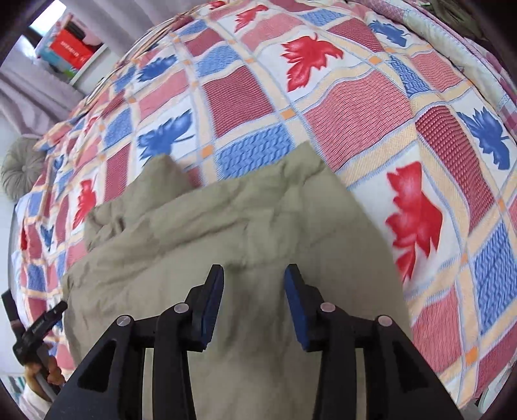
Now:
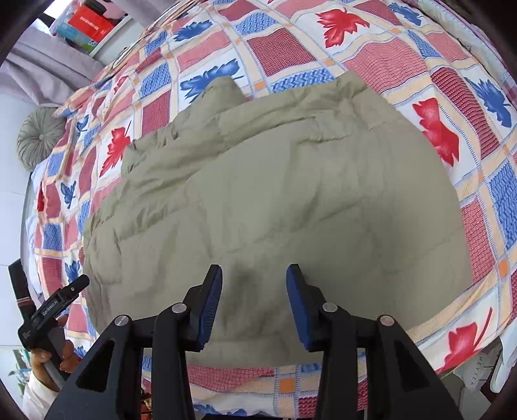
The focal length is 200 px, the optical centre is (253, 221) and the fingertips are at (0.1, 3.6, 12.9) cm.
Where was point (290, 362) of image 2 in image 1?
out of view
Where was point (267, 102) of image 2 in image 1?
[199, 197]
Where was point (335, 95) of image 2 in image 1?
[278, 186]
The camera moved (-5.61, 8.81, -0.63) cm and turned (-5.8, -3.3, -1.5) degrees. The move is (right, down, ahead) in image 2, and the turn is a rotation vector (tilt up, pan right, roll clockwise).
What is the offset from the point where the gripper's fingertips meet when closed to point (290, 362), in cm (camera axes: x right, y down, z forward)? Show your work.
Match in image 1: out of view, so can't triangulate
Depth by eye ≈ 12.7 cm
Right of the camera ≈ 2.9 cm
Down from the camera ≈ 11.2 cm
From the fingertips = (right, down, depth) − fingertips = (2.9, 11.2, 12.7) − (0.1, 3.6, 12.9) = (2.8, 7.6, -0.2) cm
Between the fingers? no
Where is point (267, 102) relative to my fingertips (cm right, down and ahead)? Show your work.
Match in image 1: (199, 197)
Lens distortion: too large to triangulate
Depth by eye ≈ 18.3 cm
Right of the camera ≈ 1.5 cm
Down from the camera ≈ -12.6 cm
From the fingertips = (right, down, depth) − fingertips = (1.5, -12.6, 18.3) − (0.1, 3.6, 12.9) = (1.4, -16.2, 5.4) cm
Between the fingers? no
